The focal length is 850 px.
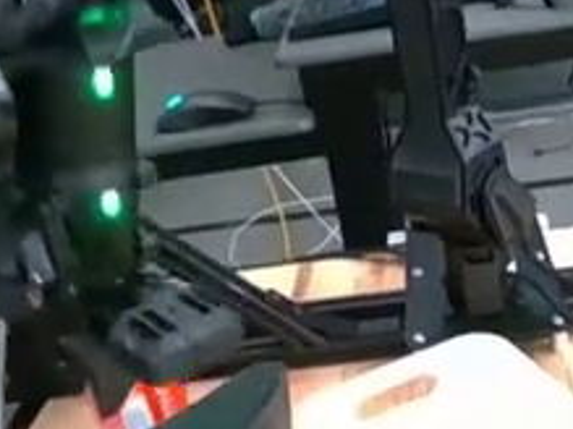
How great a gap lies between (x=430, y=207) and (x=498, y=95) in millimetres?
3105

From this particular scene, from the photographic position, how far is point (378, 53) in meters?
1.015

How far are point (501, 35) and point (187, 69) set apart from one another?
22.98 inches

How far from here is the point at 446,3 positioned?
22.04 inches

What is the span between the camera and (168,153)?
3.588 ft

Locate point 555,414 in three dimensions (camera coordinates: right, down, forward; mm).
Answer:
(153, 114, 461)

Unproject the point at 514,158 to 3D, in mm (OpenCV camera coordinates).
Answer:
(882, -219, 3197)

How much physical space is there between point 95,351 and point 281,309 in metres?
0.240

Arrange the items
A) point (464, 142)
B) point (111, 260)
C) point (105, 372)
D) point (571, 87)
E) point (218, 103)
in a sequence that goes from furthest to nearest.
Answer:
point (571, 87), point (218, 103), point (464, 142), point (105, 372), point (111, 260)

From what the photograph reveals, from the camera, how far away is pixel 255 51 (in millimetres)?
1447

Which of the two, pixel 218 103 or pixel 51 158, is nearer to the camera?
pixel 51 158

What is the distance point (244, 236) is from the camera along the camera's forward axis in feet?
10.030

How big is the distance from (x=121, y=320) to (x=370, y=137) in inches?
27.28

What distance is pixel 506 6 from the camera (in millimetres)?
1059

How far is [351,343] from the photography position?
663mm

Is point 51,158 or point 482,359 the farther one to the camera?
point 482,359

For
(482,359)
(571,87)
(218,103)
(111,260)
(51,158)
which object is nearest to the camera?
(51,158)

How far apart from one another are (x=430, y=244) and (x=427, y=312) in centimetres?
7.9

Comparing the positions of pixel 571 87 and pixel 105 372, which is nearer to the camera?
pixel 105 372

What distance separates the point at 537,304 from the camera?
635mm

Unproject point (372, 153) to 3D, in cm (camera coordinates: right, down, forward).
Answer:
(11.2, -7.7, 107.2)

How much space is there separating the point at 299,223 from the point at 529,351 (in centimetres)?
239.4

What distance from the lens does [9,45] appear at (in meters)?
0.363
